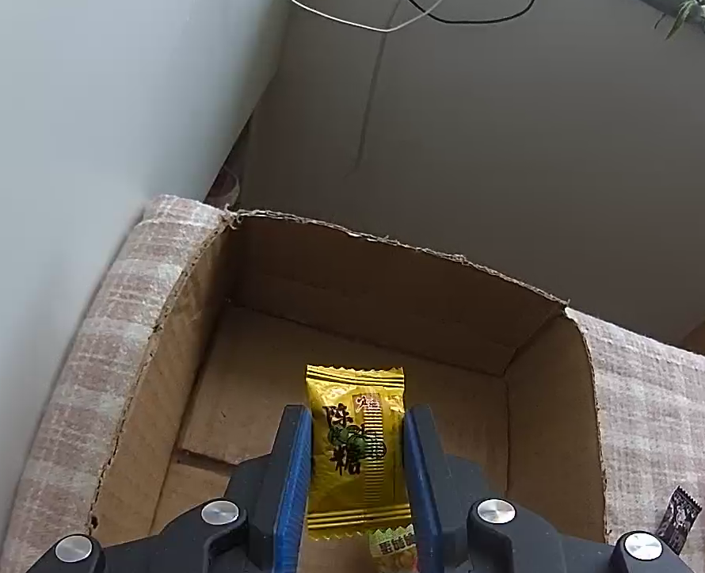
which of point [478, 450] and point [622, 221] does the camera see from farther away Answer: point [622, 221]
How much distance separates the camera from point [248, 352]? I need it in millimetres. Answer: 221
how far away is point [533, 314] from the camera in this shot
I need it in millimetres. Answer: 215
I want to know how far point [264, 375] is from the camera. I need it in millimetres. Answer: 216
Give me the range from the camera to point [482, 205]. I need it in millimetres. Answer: 696
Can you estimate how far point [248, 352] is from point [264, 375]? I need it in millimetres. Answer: 14
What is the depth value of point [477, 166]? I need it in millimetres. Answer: 644
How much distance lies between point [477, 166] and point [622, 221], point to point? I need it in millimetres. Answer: 259
